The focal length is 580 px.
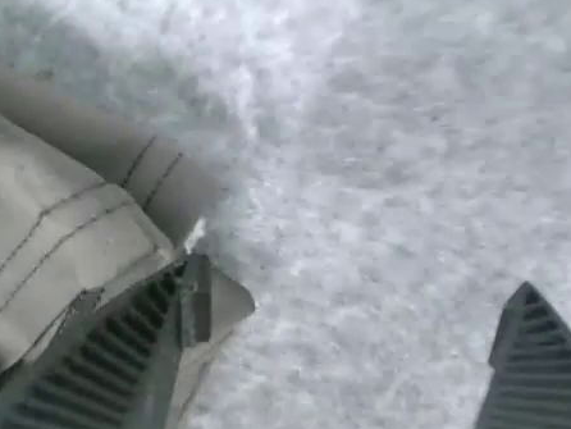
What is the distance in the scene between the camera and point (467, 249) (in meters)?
0.171

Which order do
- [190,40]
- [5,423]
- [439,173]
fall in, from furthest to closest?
1. [439,173]
2. [190,40]
3. [5,423]

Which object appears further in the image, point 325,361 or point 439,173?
point 325,361

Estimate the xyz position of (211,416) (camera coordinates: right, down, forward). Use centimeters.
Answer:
(-2.4, 6.5, 18.9)

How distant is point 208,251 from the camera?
16.4 cm

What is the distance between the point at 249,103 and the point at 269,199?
28mm

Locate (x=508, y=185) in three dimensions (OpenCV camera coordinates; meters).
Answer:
(0.061, -0.008, 0.163)

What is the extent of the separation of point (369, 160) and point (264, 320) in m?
0.058

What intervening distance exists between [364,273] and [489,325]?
0.144 feet

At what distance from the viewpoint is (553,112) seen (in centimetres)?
15.6

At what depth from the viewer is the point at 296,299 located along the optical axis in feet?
0.568

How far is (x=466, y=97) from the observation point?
5.96 inches

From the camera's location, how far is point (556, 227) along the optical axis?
0.170 metres

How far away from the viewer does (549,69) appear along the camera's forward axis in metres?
0.151

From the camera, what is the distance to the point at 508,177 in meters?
0.162

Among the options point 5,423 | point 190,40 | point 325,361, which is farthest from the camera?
point 325,361

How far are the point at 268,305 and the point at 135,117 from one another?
2.67 inches

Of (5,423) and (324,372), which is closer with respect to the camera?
(5,423)

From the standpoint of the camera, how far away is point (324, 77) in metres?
0.146

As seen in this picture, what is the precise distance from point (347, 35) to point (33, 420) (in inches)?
4.25

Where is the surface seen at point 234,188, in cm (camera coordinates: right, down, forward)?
(-1.4, -0.7, 15.6)

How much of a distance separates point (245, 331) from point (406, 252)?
0.174 ft
